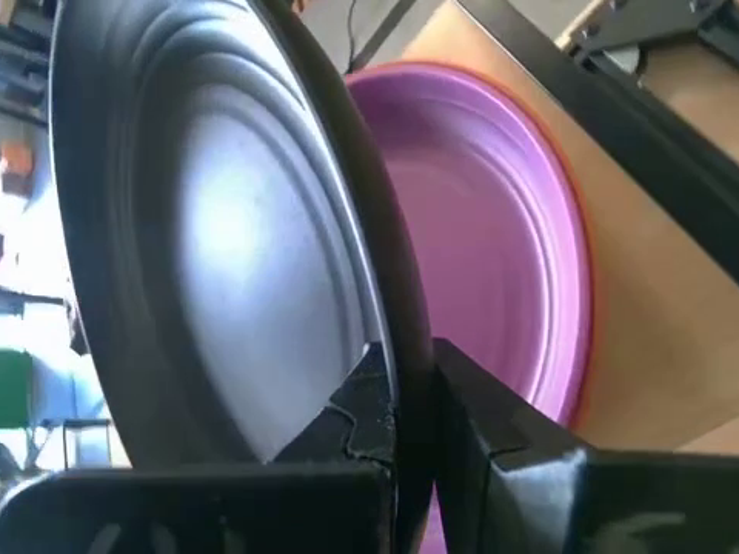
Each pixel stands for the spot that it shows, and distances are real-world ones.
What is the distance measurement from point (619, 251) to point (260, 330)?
0.119 meters

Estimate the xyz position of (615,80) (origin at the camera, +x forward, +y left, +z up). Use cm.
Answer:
(30.9, -15.1, 12.1)

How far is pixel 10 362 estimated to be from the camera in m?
3.490

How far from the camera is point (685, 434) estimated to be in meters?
0.144

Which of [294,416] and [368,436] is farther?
[294,416]

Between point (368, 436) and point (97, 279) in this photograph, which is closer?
point (368, 436)

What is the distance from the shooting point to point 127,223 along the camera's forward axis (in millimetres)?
205

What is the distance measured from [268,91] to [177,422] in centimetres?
13.1

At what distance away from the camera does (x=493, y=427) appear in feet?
0.222

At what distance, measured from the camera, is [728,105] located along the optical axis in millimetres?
277

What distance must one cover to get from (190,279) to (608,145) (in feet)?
0.491

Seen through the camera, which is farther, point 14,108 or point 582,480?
point 14,108

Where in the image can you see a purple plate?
(507, 231)

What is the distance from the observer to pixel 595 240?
16.8cm

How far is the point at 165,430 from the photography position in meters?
0.194

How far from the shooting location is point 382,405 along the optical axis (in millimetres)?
74

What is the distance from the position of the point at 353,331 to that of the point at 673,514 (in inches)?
3.82

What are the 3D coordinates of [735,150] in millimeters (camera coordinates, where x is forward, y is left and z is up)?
(272, -198, 69)
